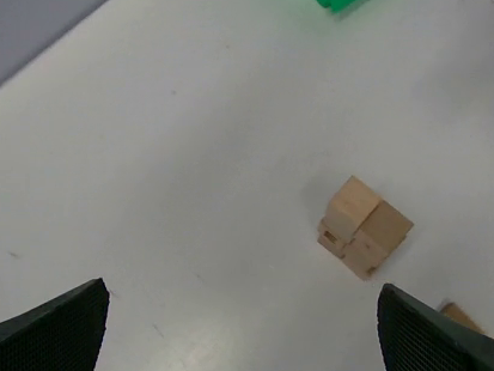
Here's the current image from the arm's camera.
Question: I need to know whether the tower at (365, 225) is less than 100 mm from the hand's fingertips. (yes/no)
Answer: no

